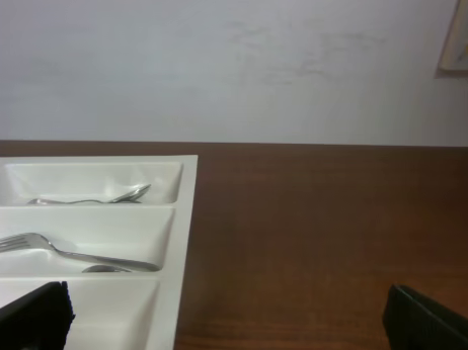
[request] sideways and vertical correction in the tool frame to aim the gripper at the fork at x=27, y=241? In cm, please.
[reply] left: 21.7 centimeters, then down: 14.0 centimeters
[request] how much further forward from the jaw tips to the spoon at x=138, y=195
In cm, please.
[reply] 32.9 centimeters
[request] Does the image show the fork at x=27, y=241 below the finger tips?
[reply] no
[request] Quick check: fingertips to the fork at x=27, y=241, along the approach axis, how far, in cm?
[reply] 22.4 centimeters
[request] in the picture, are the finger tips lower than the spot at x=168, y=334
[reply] no
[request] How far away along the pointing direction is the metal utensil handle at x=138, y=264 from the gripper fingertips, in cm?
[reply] 19.7 centimeters
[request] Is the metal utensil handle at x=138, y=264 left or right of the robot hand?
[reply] left
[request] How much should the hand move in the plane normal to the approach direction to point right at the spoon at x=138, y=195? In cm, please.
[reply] left: 12.0 centimeters, then down: 13.8 centimeters
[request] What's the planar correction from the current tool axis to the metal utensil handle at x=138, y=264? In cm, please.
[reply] left: 8.9 centimeters, then down: 14.8 centimeters
